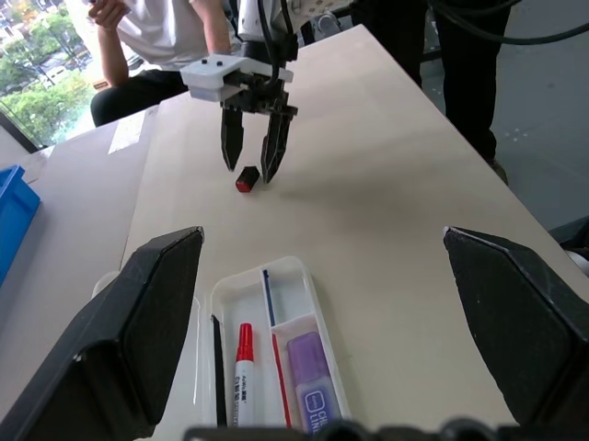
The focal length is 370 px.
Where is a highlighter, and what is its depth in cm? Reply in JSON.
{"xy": [311, 378], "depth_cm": 24.0}
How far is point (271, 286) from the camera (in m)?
0.312
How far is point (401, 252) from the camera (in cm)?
29.7
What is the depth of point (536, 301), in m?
0.066
